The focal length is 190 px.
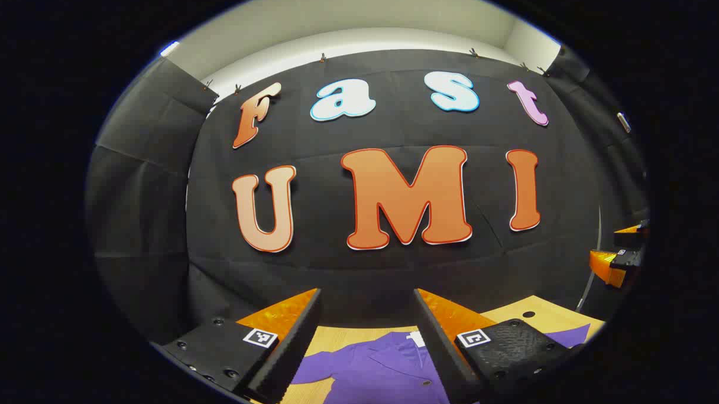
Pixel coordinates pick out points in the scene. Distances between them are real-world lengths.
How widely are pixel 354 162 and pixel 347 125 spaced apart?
17.3 cm

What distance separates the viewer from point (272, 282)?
0.625 m

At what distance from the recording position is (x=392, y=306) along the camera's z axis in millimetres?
576

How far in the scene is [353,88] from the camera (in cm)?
63.1

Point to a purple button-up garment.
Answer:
(378, 370)

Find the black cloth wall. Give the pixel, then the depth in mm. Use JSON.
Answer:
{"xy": [402, 276], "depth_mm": 554}

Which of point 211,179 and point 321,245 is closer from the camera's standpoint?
point 321,245

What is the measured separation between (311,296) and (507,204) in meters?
0.638

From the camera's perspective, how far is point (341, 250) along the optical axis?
0.576 meters

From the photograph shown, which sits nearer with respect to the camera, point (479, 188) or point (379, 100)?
point (479, 188)

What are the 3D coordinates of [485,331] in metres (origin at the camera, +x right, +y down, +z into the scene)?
(0.064, 0.074, 0.057)

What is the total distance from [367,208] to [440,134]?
1.191 ft

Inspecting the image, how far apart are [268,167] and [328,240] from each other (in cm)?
37.7

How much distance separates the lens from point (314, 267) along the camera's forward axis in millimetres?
596

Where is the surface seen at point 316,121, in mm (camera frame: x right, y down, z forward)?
(-163, -338, 633)

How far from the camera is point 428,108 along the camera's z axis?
55.4 centimetres

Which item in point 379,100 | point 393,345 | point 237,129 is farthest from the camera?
point 237,129

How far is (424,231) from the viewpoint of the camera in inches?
20.58

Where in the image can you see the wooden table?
(538, 317)

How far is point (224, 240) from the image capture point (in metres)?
0.640
